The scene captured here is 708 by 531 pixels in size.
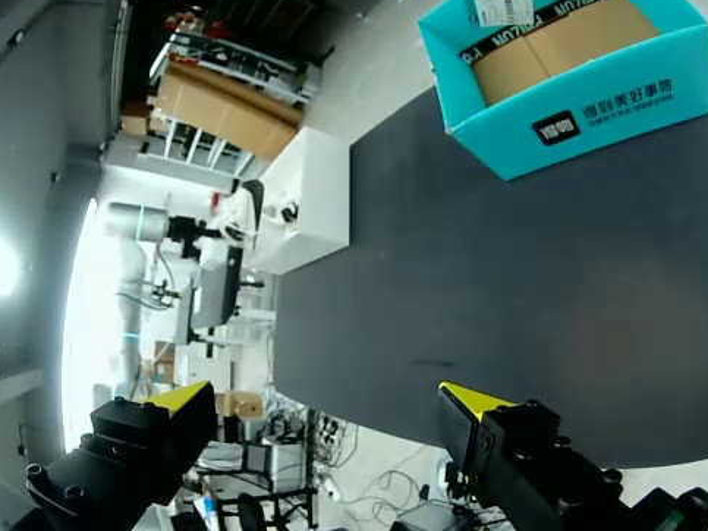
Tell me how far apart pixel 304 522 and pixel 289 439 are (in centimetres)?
77.4

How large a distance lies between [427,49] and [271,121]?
132.11 inches

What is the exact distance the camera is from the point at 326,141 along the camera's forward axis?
0.77 meters

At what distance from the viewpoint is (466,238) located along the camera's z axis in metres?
0.48

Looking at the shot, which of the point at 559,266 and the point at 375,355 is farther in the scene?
the point at 375,355

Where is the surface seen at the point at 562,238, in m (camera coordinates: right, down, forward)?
(0.282, -0.039, 0.350)

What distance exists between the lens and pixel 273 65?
302.2 cm

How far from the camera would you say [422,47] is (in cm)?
185.6

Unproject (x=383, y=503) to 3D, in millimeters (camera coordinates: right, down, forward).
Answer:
(193, 1302, 1337)

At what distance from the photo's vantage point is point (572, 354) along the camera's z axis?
1.015 ft

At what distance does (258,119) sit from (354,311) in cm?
328.9

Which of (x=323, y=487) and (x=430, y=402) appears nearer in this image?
(x=430, y=402)

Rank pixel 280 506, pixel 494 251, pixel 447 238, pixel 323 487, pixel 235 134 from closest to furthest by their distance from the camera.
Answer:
pixel 494 251
pixel 447 238
pixel 323 487
pixel 280 506
pixel 235 134

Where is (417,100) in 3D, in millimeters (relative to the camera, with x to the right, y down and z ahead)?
(151, -379, 635)

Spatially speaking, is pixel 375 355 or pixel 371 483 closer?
pixel 375 355

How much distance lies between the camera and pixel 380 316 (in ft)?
2.01

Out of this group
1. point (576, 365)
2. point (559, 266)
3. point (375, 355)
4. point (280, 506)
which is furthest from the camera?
point (280, 506)

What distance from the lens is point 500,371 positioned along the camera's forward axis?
0.39 meters

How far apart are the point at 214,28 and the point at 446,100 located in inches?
144.29

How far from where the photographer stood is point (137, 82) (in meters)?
3.52

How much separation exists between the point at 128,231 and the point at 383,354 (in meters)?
0.70

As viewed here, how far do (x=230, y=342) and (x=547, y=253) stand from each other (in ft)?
11.65

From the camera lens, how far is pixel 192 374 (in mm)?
3256
